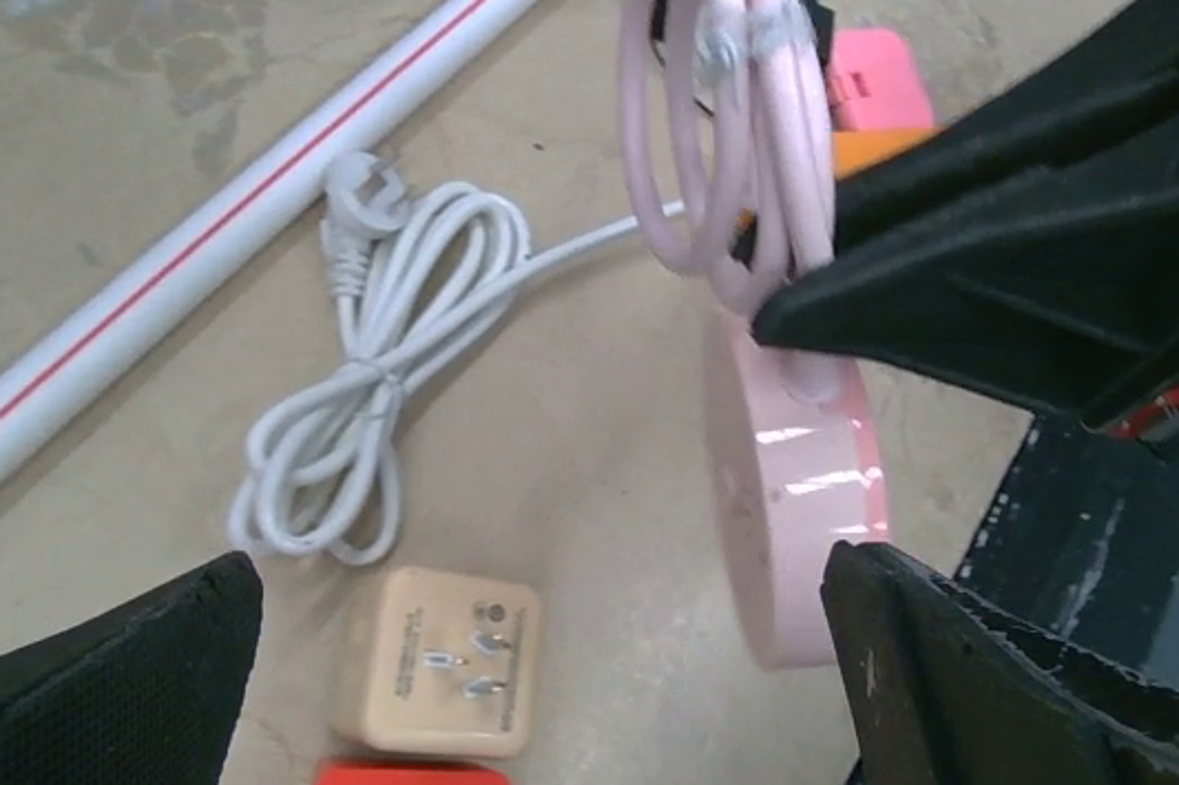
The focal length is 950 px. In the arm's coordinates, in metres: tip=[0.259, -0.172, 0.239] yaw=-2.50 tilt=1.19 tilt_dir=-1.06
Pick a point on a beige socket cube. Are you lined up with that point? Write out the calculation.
Beige socket cube: pixel (434, 666)
Going straight down, the gripper lands at: (405, 638)
Error right in the image ≈ 0.009 m
Error up in the image ≈ -0.008 m
Image right, in the arm's axes = (cos(yaw), sin(yaw)) = (cos(-2.50), sin(-2.50)) = (-0.801, -0.598)
Image up, in the arm's axes = (-sin(yaw), cos(yaw)) = (0.598, -0.801)
Move = error right × image right + error up × image up = 0.009 × (-0.801, -0.598) + (-0.008) × (0.598, -0.801) = (-0.012, 0.001) m
New position = tip + move = (0.259, -0.172) + (-0.012, 0.001) = (0.247, -0.171) m
Length of the move = √((-0.012)² + 0.001²) = 0.012 m
Lined up (within 0.02 m)? 0.012 < 0.02, so yes
